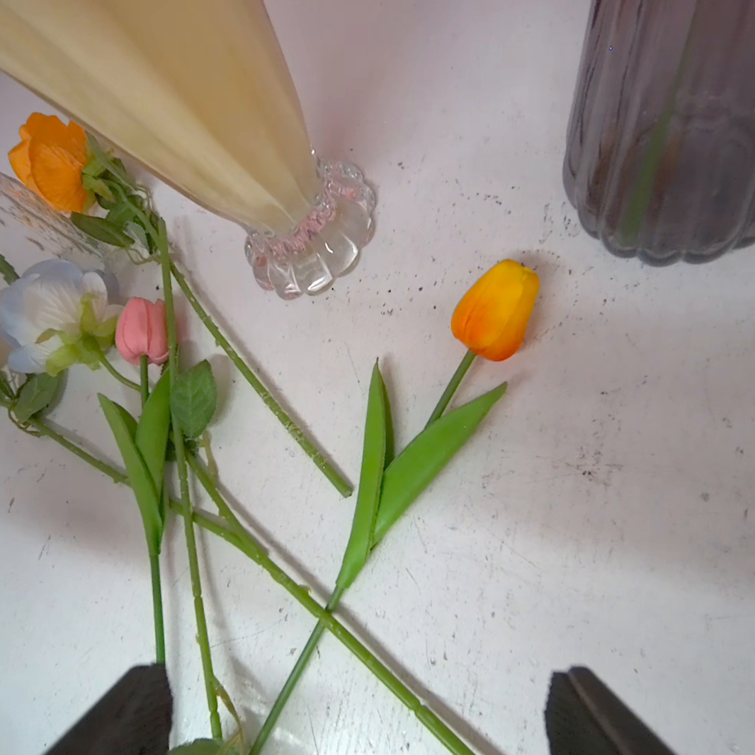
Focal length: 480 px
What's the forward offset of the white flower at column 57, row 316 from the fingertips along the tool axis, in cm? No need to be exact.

approximately 26 centimeters

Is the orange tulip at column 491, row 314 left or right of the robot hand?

right

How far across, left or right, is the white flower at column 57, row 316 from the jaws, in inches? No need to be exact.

8 inches to the left

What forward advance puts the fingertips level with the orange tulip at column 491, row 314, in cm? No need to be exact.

approximately 16 centimeters

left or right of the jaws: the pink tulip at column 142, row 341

left

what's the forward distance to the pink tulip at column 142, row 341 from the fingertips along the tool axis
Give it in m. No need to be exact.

approximately 0.24 meters

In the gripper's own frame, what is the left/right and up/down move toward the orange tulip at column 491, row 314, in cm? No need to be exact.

6 centimeters to the right; 3 centimeters up

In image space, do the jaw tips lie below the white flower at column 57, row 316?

yes

